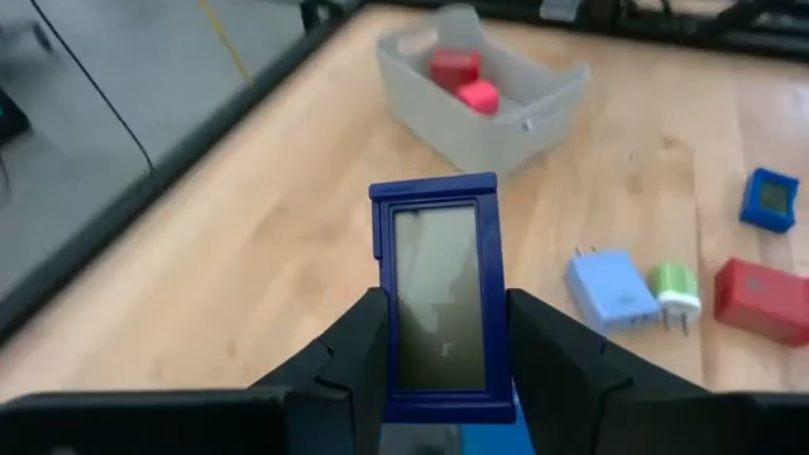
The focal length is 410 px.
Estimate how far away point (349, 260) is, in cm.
35.7
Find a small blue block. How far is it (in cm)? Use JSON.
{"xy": [771, 191], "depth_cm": 37.1}
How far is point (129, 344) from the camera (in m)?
0.314
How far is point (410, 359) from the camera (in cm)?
10.1
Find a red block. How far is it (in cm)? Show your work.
Position in the image: (760, 292)
Edges: (755, 332), (773, 269)
Size in the image = sqrt((773 - 755)**2 + (332 - 269)**2) = 66 px
Physical size ~ 5.0 cm
Distance from the camera = focal length * physical size / size in the image = 410 * 5.0 / 66 = 31.1 cm
